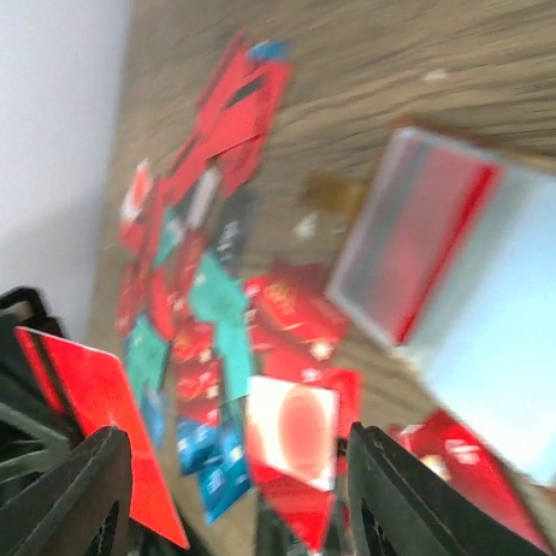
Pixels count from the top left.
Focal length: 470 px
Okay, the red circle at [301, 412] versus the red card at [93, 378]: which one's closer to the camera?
That would be the red card.

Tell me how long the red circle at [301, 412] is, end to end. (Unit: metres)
Somewhere around 0.054 m.

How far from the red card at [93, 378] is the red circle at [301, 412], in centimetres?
Roughly 16.4 cm in a straight line.

